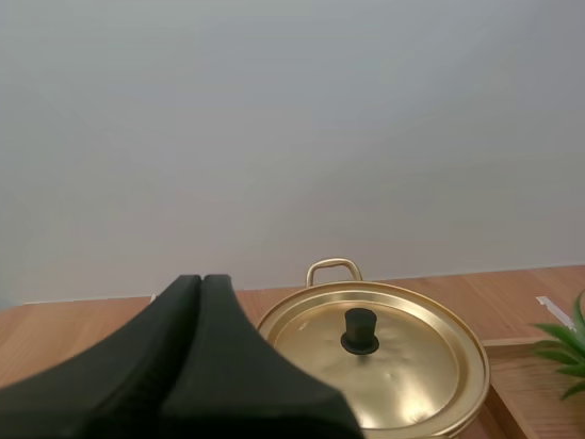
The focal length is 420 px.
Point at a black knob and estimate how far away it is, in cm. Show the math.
Position in the image: (358, 341)
Edges: (360, 308), (360, 354)
Span in the image = 354 - 308 = 46 px
True span ≈ 3.3 cm
Distance from the camera = focal length × true span / span in the image = 420 × 3.3 / 46 = 30.1 cm
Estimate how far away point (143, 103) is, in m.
0.451
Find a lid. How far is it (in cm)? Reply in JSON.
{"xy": [408, 366], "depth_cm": 28.9}
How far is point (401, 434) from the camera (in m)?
0.238
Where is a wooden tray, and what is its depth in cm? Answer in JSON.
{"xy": [540, 426], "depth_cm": 30.8}
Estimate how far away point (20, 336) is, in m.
0.486
